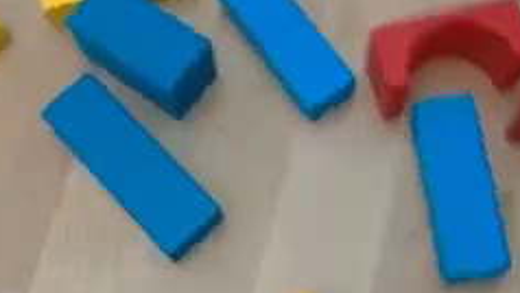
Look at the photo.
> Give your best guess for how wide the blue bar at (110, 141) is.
2.9 centimetres
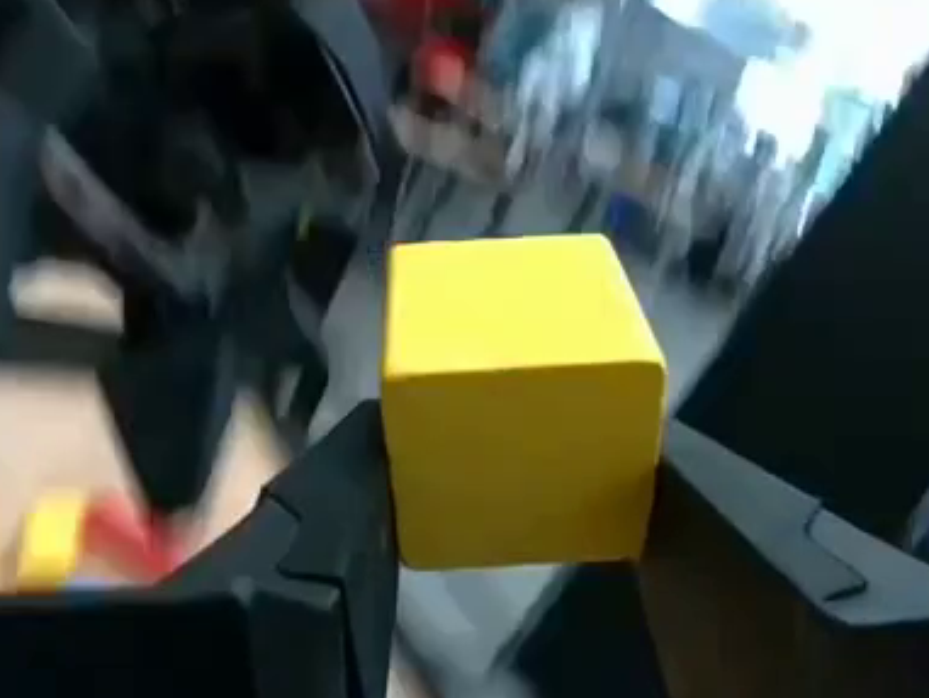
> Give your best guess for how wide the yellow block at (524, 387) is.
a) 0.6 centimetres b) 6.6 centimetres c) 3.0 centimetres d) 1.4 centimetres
c
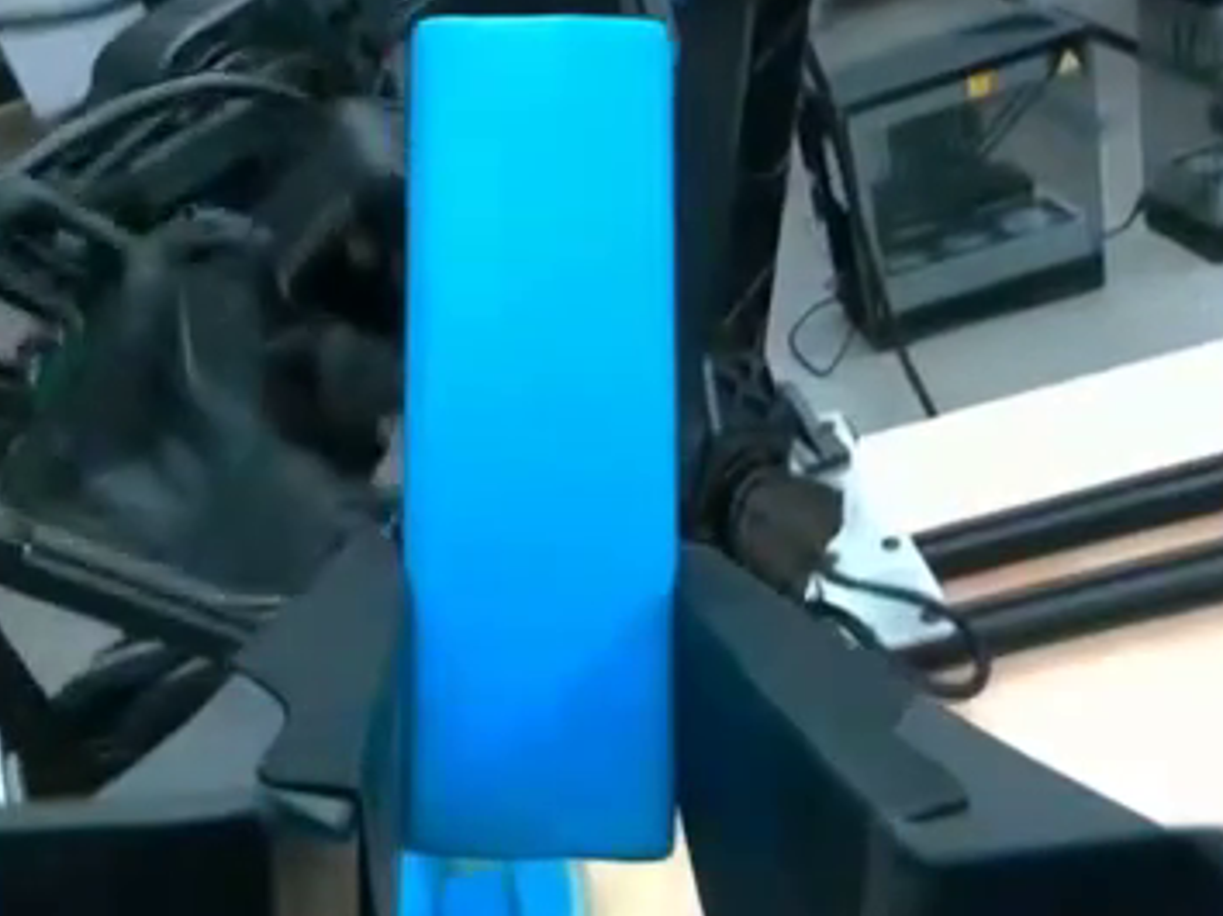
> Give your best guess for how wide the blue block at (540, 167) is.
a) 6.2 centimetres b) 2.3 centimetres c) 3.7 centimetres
b
